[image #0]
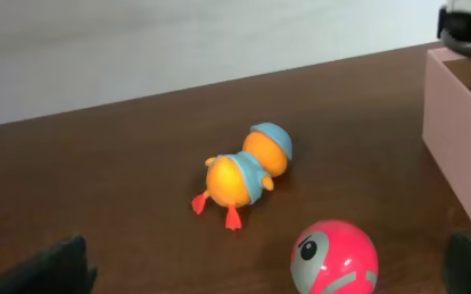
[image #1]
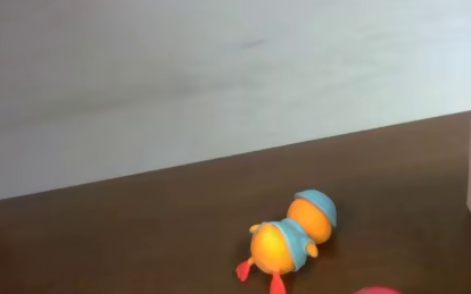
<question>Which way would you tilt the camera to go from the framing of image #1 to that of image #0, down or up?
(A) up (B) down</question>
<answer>(B)</answer>
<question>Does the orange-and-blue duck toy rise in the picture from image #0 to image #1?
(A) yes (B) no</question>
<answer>(B)</answer>
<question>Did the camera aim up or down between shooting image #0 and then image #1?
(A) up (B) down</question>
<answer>(A)</answer>
